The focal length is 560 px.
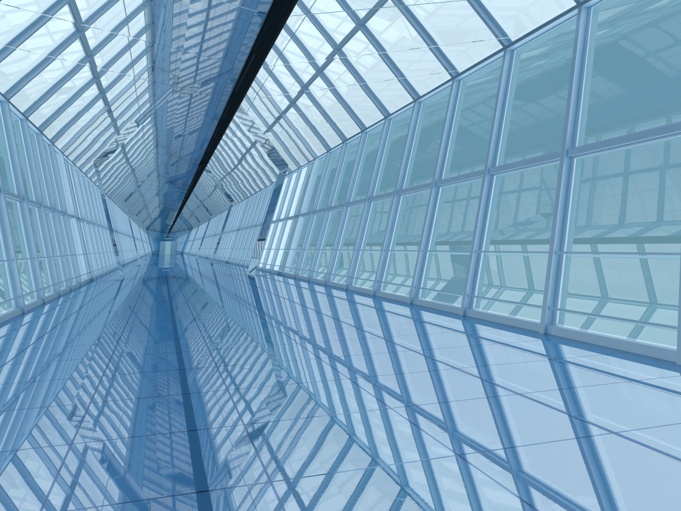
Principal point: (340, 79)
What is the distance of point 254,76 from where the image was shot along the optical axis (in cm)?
871

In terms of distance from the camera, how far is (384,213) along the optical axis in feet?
105

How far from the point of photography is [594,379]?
4557 mm

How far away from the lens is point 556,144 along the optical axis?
4360cm

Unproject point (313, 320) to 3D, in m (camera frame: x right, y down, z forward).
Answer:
(-0.41, 3.62, 8.48)

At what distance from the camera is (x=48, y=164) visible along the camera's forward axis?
29.0 metres

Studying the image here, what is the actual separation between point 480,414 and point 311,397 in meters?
1.25

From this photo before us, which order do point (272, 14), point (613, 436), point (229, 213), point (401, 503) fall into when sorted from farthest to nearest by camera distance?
point (229, 213)
point (272, 14)
point (613, 436)
point (401, 503)

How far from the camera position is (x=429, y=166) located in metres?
35.8

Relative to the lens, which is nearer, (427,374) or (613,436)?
(613,436)

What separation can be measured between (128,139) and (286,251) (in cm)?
2475

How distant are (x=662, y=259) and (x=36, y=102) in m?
46.7

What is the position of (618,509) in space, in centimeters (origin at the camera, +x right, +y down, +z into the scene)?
(117, 181, 237)

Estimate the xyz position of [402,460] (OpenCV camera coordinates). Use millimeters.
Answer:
(327, 1995, 2957)

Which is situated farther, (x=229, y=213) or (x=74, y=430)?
(x=229, y=213)

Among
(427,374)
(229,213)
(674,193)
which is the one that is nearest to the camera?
(427,374)

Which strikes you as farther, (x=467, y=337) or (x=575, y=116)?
(x=575, y=116)

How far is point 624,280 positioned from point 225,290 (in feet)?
125

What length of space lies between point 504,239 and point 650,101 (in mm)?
21063

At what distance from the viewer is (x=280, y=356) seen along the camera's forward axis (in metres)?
5.79

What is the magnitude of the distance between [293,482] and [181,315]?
752cm

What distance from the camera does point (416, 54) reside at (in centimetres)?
931

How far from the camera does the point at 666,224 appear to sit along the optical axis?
148 ft
